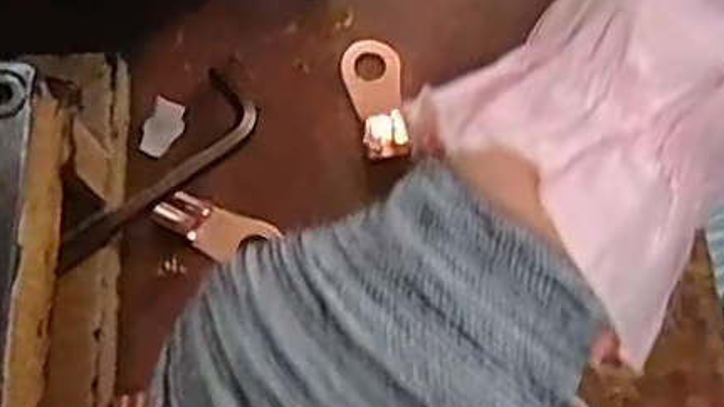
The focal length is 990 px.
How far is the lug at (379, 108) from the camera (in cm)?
31.5
